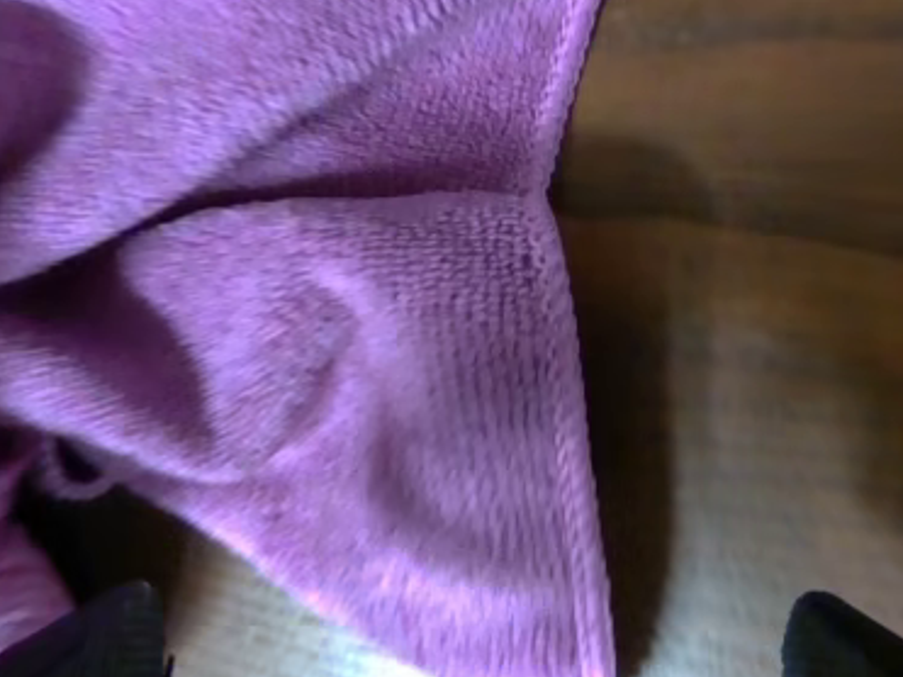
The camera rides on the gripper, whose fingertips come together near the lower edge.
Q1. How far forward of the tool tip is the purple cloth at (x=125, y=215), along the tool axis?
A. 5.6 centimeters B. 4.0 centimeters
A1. A

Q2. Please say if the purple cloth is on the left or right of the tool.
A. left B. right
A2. A

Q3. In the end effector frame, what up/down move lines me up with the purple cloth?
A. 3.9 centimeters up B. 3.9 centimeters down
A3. A

